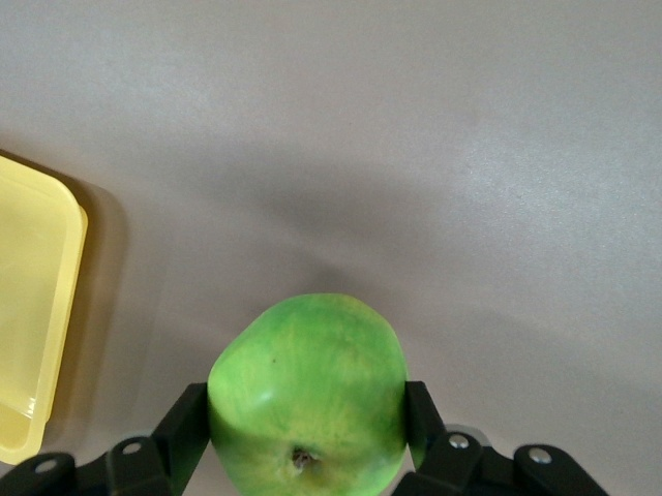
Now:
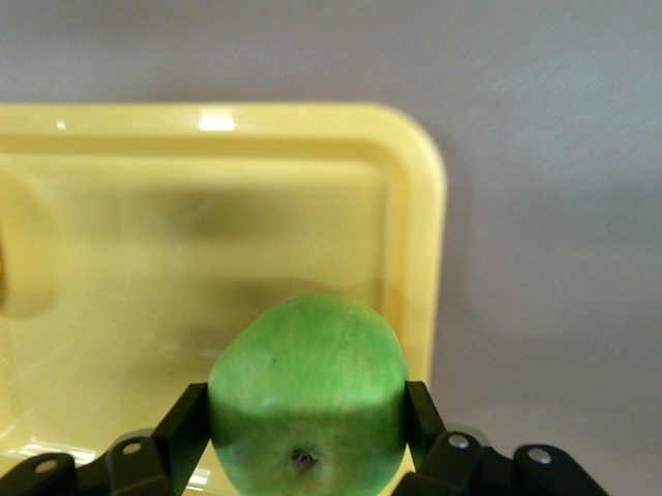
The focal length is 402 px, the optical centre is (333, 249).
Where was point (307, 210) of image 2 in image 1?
[38, 220]
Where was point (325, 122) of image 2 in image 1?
[32, 177]
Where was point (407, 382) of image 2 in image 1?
on the gripper
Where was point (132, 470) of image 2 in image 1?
on the gripper
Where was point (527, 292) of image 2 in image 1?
[142, 306]
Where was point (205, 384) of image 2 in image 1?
on the gripper
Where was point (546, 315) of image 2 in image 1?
[150, 323]
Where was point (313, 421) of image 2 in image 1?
moved
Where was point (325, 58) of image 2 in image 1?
[65, 138]
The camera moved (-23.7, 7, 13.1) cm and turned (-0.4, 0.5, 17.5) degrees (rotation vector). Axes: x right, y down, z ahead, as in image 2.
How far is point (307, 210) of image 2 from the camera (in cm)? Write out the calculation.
In image 1: (38, 220)
Lens distortion: small
With the camera's turn undone = (38, 220) rotated by (0.4, -0.5, -17.5) degrees = (37, 308)
Disparity in x = 37 − 307 = -270 px
Pixels from centre = 37 − 333 = -296 px
Depth = (focal length × move right − pixels from centre × move ahead) ÷ disparity = (402 × (-23.7) − (-296) × 13.1) ÷ (-270) = (-9527.4 − (-3877.6)) ÷ (-270) = -5649.8 ÷ (-270) = 20.9 cm
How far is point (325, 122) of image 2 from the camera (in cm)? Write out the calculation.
In image 1: (32, 177)
Lens distortion: small
With the camera's turn undone = (32, 177) rotated by (0.4, -0.5, -17.5) degrees = (18, 269)
Disparity in x = 18 − 325 = -307 px
Pixels from centre = 18 − 333 = -315 px
Depth = (focal length × move right − pixels from centre × move ahead) ÷ disparity = (402 × (-23.7) − (-315) × 13.1) ÷ (-307) = (-9527.4 − (-4126.5)) ÷ (-307) = -5400.9 ÷ (-307) = 17.6 cm
